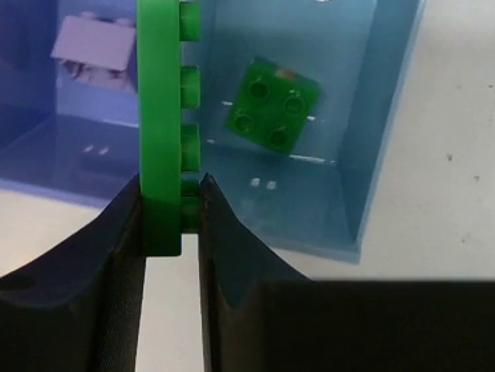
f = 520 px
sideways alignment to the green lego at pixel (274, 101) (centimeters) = right by 4.0
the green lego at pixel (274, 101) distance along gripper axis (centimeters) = 7.6
